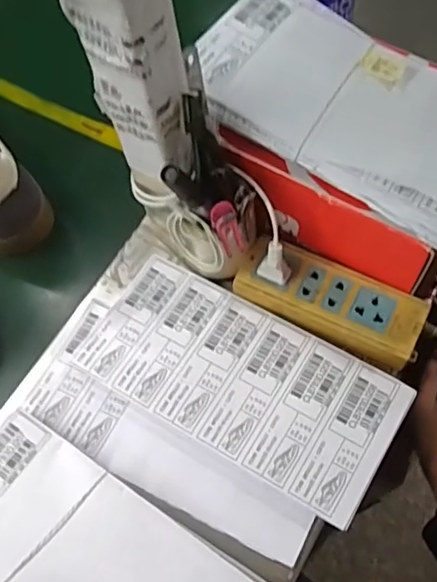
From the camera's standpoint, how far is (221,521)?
0.37m

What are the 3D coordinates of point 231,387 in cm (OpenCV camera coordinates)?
(1.0, 7.6, 40.4)

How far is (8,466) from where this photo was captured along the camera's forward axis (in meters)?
0.40

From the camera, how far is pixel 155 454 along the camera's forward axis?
395mm

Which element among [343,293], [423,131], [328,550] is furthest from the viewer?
[328,550]

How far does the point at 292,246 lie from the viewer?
0.44 meters

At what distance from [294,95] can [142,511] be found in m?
0.32

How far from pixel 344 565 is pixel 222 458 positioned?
2.373 ft

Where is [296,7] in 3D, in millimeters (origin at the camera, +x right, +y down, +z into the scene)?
(62, -215, 430)

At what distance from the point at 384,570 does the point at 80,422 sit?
2.608 feet

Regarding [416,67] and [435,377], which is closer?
[416,67]

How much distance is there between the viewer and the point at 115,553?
0.36 metres

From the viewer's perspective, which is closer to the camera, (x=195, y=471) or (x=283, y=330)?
(x=195, y=471)

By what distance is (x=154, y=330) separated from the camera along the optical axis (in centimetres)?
43.5

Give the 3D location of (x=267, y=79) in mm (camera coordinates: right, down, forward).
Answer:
(38, -152, 403)

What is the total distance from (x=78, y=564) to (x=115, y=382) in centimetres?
13.3

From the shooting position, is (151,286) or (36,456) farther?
(151,286)

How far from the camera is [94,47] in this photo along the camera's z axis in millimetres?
324

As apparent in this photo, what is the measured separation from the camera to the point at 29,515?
14.77 inches

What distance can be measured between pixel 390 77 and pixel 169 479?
1.109ft

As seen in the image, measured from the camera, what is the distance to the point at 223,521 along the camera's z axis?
0.37 m

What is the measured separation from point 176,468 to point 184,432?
2.8cm

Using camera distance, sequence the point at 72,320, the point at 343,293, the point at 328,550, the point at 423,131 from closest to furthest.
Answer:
the point at 423,131 < the point at 343,293 < the point at 72,320 < the point at 328,550
